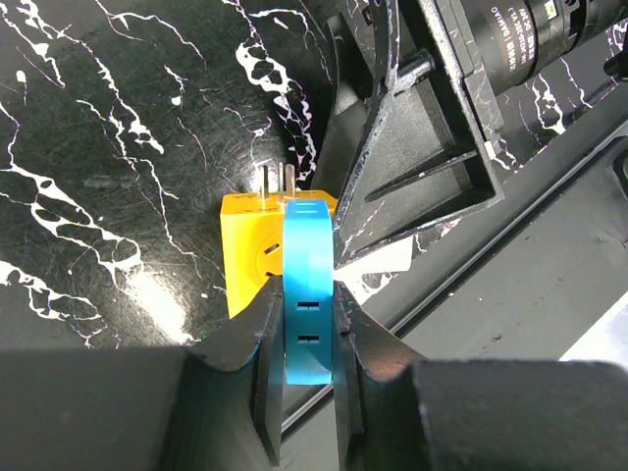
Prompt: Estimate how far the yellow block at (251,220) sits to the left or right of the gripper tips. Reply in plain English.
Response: Should be 2.7 cm to the left.

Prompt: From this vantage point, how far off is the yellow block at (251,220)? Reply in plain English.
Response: Depth: 17.2 cm.

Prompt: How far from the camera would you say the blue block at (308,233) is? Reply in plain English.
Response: I'd estimate 12.3 cm.

